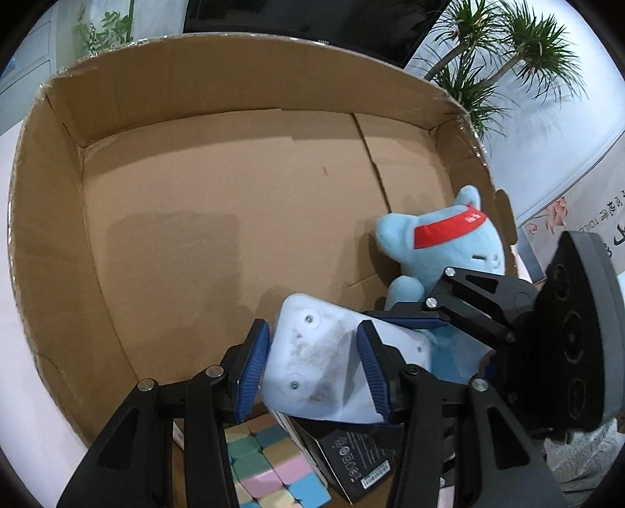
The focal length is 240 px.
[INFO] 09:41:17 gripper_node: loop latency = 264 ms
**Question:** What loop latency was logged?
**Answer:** The logged loop latency was 264 ms.

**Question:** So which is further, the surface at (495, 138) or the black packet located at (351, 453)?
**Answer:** The surface at (495, 138).

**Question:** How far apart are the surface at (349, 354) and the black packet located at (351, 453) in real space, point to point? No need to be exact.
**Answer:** Around 8 cm.

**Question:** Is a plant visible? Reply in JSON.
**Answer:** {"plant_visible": true}

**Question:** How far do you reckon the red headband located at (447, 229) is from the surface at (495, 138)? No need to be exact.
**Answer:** Around 171 cm.

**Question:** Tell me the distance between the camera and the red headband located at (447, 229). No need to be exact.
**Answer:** Around 15 cm.

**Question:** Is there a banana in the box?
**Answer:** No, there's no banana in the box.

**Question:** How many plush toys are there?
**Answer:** One plush toy.

